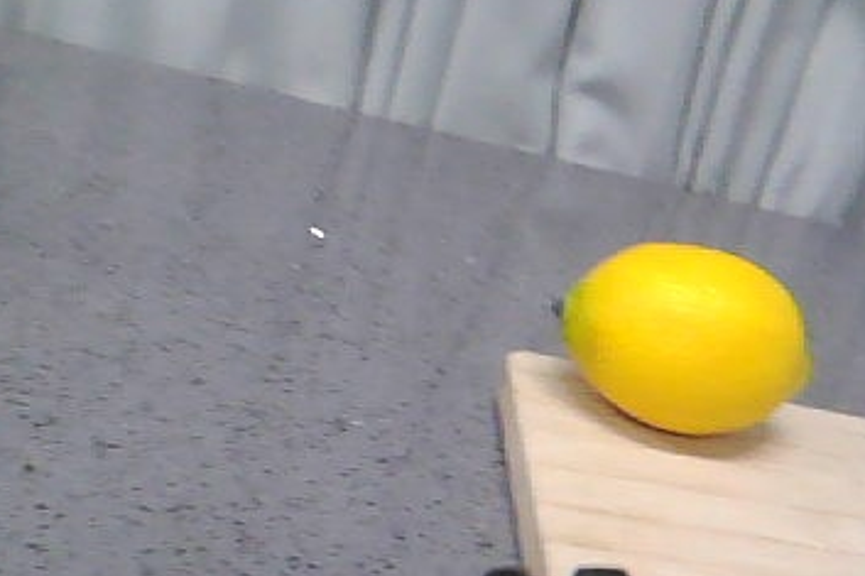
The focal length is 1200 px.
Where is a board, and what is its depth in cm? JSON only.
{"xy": [844, 574], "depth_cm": 37.4}
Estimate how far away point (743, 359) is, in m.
0.393
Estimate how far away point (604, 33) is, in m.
0.731
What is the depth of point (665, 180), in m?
0.775
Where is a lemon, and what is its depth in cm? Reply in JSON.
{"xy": [687, 334], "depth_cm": 39.0}
